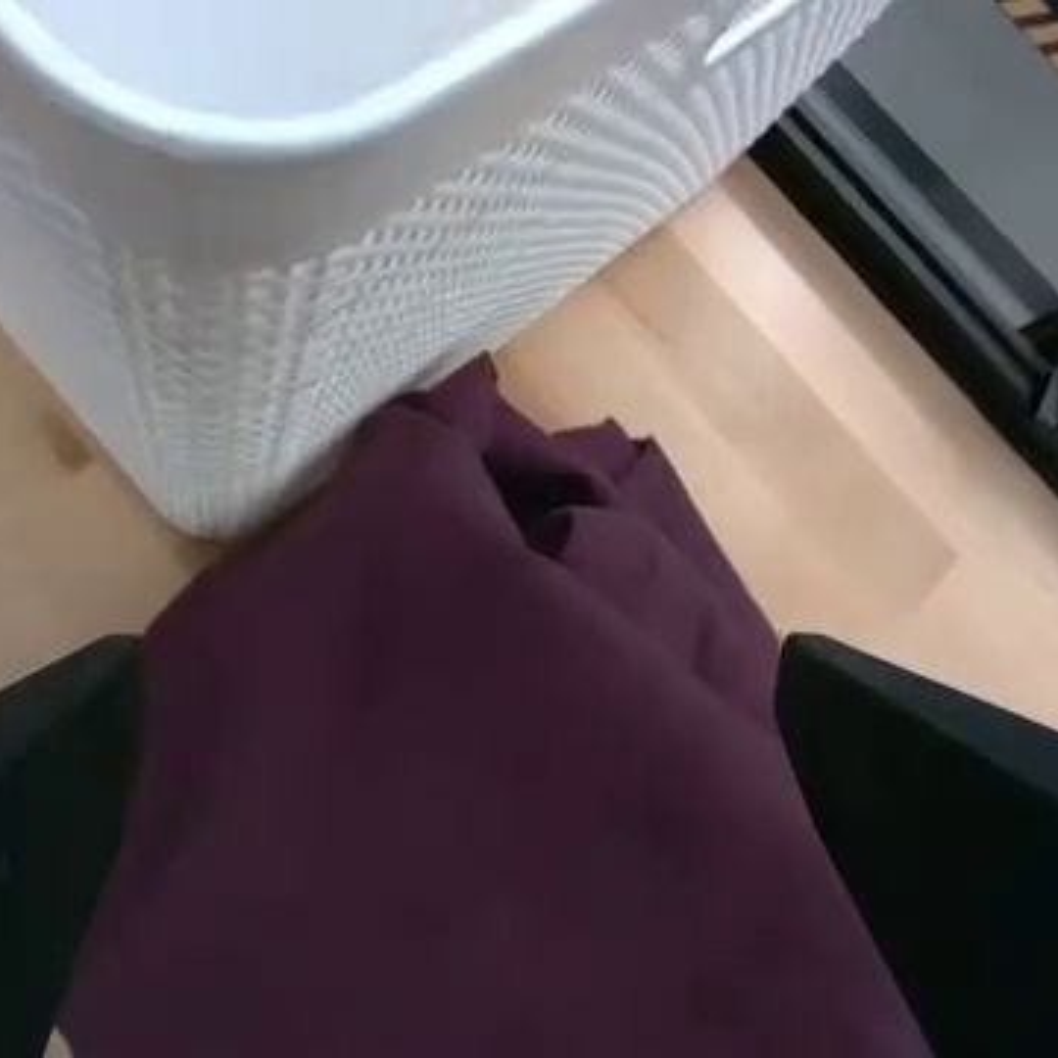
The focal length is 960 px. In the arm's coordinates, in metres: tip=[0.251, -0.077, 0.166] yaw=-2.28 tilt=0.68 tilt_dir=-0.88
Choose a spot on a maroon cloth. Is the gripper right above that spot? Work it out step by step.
Maroon cloth: at (489, 733)
Where the gripper would land: (378, 764)
Error right in the picture ≈ 0.022 m
Error up in the picture ≈ 0.006 m
Picture right, in the arm's axes = (cos(yaw), sin(yaw)) = (cos(-2.28), sin(-2.28)) = (-0.651, -0.759)
Picture up, in the arm's axes = (-sin(yaw), cos(yaw)) = (0.759, -0.651)
Move = error right × picture right + error up × picture up = 0.022 × (-0.651, -0.759) + 0.006 × (0.759, -0.651) = (-0.010, -0.021) m
New position = tip + move = (0.251, -0.077) + (-0.010, -0.021) = (0.241, -0.098) m
Length of the move = √((-0.010)² + (-0.021)²) = 0.023 m
Lined up (within 0.02 m)? 0.023 ≥ 0.02, so no
